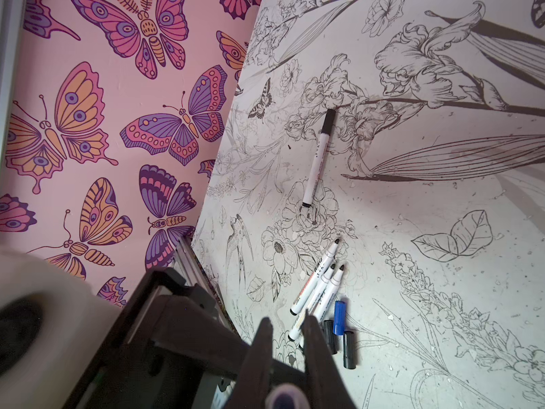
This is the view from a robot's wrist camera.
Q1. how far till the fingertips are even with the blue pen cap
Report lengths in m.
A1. 0.126

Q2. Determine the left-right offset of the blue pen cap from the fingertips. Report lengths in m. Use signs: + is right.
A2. 0.065

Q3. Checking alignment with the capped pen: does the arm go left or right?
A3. right

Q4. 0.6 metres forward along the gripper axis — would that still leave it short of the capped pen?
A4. no

